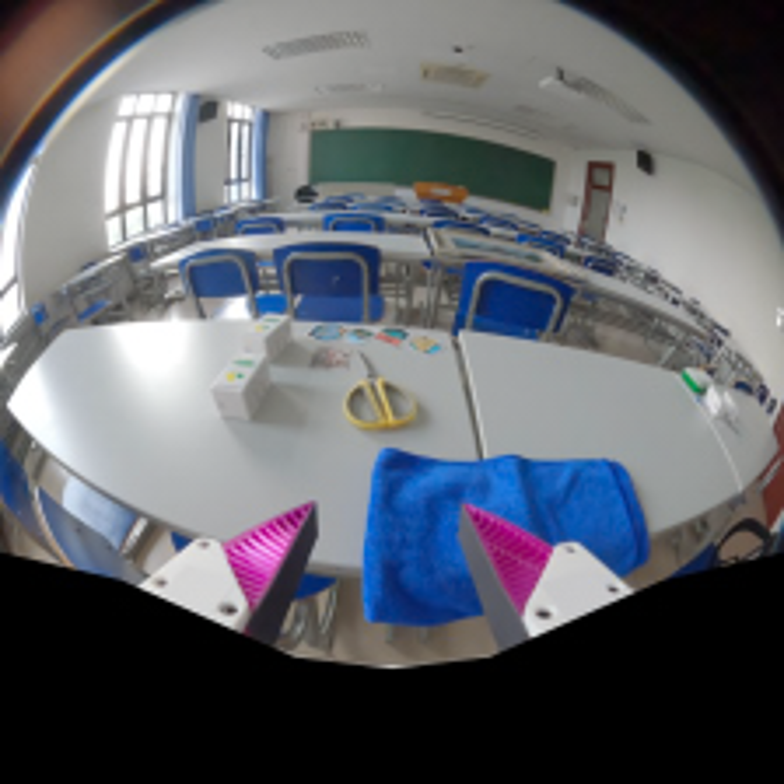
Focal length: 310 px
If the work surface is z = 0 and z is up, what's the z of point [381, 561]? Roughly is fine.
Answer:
Relative to the work surface, the height of point [381, 561] is 2 cm.
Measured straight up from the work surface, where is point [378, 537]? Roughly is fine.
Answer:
Measured up from the work surface, point [378, 537] is at 2 cm.
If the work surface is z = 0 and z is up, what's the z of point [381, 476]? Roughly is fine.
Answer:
Measured up from the work surface, point [381, 476] is at 2 cm.
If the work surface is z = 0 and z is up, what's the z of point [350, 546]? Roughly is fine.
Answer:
Relative to the work surface, the height of point [350, 546] is 0 cm.
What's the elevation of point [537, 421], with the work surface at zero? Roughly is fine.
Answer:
Measured up from the work surface, point [537, 421] is at 0 cm.
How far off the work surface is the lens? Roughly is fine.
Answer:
The camera is 24 cm above the work surface.
